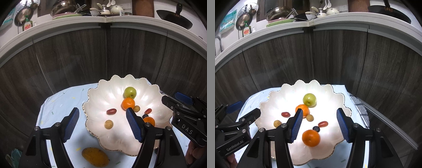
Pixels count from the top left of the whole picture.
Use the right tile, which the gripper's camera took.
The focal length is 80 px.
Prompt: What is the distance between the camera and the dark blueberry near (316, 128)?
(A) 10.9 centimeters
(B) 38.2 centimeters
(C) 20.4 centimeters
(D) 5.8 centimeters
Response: C

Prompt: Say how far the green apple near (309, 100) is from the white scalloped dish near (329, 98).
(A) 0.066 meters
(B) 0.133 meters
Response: A

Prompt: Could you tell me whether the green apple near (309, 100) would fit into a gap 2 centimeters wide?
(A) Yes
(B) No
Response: B

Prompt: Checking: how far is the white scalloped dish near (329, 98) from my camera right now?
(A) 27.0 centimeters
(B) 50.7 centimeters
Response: A

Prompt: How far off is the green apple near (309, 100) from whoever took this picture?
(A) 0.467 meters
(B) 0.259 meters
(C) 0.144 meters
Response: B

